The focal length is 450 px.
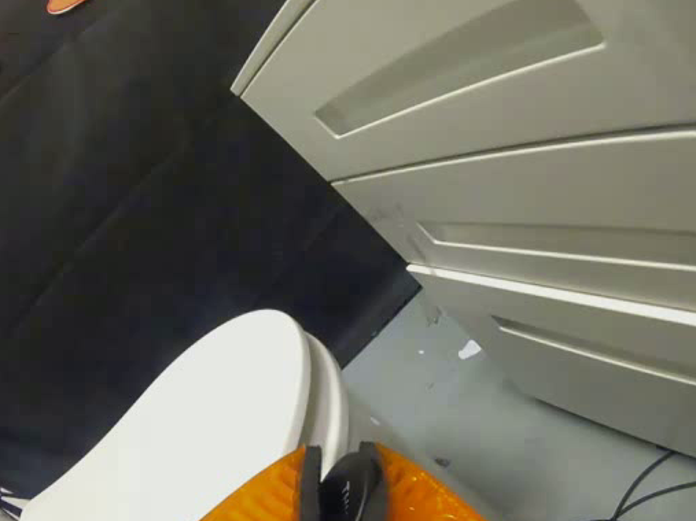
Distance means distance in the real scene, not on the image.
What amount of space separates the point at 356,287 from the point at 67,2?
1.158 m

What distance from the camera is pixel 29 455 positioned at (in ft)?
3.384

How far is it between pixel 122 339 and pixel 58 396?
1.000 feet

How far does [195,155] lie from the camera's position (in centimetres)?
96.4

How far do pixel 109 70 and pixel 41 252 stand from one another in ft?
1.630

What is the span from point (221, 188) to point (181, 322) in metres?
0.403

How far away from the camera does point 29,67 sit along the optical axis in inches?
28.05

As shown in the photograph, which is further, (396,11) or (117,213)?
(117,213)

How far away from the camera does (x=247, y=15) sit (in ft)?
2.938

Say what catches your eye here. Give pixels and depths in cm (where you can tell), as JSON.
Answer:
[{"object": "grey panelled plastic cabinet", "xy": [588, 166]}, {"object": "pale floor", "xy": [492, 425]}, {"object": "black cloth booth wall", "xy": [52, 206], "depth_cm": 84.5}]

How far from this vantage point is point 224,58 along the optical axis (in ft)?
2.996

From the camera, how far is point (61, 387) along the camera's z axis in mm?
997

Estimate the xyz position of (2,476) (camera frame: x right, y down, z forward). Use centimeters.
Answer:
(-111.3, 77.9, 95.1)

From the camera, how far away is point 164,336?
1072mm

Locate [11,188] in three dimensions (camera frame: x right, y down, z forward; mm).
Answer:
(-742, -194, 782)

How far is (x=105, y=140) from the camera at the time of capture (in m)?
0.857

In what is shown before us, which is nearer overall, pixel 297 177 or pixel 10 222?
pixel 10 222

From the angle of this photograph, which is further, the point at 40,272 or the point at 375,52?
the point at 40,272
